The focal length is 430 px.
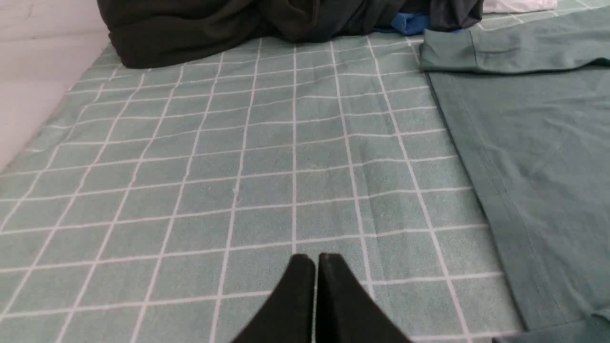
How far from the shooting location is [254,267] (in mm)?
290

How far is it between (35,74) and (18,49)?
5.50 inches

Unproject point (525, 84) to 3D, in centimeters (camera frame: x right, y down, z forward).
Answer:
(21.6, -9.1, 42.7)

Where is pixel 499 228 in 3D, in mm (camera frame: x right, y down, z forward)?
(129, 35, 290)

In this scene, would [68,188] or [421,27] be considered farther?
[421,27]

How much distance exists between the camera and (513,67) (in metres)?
0.448

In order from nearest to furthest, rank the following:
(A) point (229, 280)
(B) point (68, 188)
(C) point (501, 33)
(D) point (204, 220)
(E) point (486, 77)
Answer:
(A) point (229, 280) → (D) point (204, 220) → (B) point (68, 188) → (E) point (486, 77) → (C) point (501, 33)

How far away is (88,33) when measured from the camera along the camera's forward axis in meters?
0.757

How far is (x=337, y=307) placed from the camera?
0.282 ft

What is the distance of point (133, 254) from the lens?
31.2cm

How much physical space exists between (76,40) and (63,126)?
0.349 metres

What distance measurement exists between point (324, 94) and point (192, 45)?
0.210 metres

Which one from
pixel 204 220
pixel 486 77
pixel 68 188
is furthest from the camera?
pixel 486 77

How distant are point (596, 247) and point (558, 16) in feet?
1.289

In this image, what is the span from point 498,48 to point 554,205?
0.823 ft

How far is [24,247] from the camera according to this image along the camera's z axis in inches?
13.01

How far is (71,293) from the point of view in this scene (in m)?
0.291

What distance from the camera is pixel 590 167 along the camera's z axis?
1.072 feet

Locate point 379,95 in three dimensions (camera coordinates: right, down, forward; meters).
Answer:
(0.074, -0.084, 0.444)

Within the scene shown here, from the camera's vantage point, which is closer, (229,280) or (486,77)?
(229,280)

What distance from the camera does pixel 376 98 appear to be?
0.440m

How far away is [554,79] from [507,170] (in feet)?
0.526

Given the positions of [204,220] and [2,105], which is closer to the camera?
[204,220]
